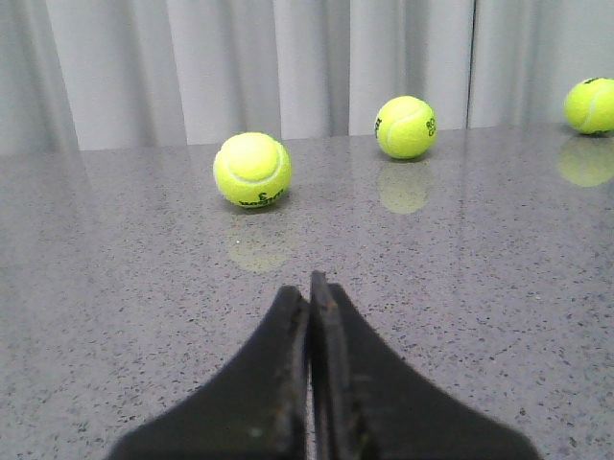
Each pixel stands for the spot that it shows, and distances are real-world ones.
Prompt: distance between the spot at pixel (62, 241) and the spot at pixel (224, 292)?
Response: ~18.9 cm

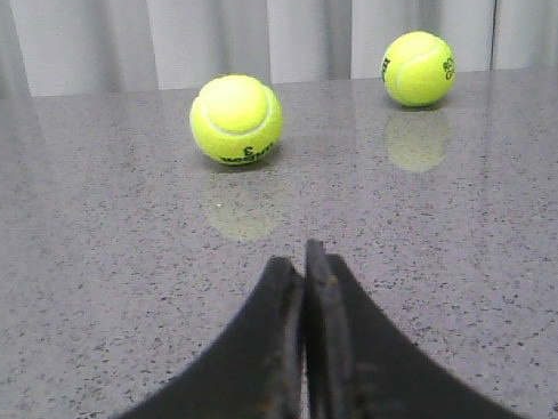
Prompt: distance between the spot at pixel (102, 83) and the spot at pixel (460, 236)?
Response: ~54.0 cm

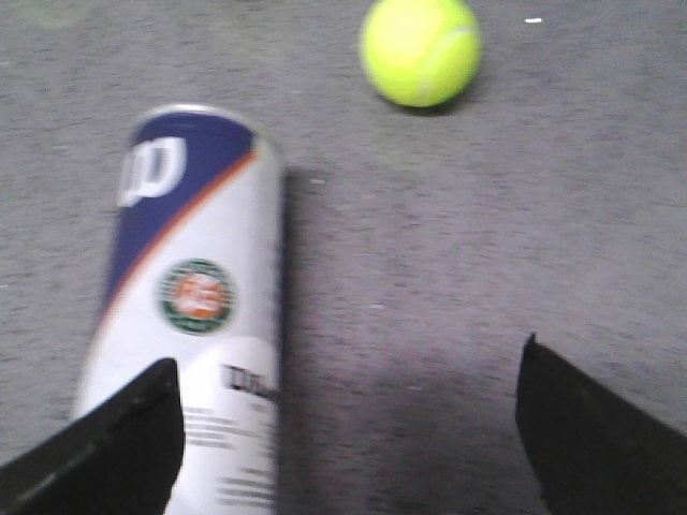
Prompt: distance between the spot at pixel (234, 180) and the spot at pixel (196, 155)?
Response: ~1.9 cm

